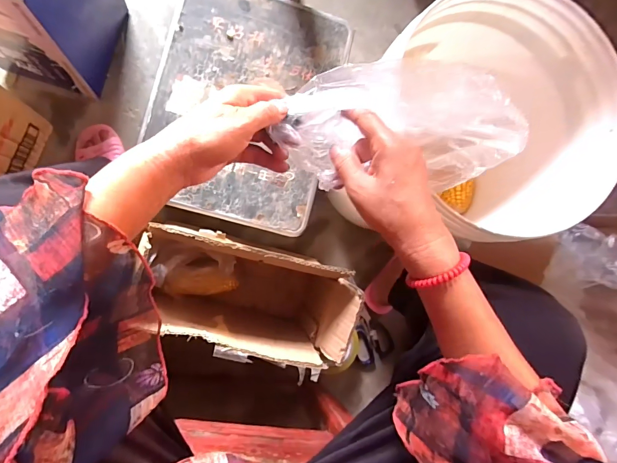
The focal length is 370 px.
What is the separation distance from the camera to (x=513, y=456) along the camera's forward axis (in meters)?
0.255

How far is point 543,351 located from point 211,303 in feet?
1.653

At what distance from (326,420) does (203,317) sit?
0.805 ft

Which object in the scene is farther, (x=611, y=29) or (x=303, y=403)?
(x=611, y=29)

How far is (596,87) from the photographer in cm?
48.3

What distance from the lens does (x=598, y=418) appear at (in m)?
0.702

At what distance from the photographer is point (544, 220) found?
0.512 m

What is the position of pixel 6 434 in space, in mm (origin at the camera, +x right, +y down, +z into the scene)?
(-162, 108, 191)

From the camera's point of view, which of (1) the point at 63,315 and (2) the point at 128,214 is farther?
(2) the point at 128,214

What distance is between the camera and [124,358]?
11.59 inches

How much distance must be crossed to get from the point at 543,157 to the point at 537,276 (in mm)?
217

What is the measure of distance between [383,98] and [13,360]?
339 mm

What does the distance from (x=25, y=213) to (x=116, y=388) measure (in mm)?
151

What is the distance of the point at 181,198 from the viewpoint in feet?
1.993

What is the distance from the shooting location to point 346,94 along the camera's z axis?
0.337 meters

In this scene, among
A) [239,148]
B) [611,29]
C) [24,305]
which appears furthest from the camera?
[611,29]

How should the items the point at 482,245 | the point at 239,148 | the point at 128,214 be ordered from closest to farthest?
the point at 128,214
the point at 239,148
the point at 482,245

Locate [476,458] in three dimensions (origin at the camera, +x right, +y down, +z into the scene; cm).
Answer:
(11.7, 15.9, 27.8)

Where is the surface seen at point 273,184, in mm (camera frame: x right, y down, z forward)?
(-63, -83, 643)

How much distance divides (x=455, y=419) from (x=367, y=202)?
0.171 metres

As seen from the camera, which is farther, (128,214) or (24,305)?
(128,214)

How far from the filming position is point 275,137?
321 mm

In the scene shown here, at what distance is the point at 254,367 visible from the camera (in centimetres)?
69.8
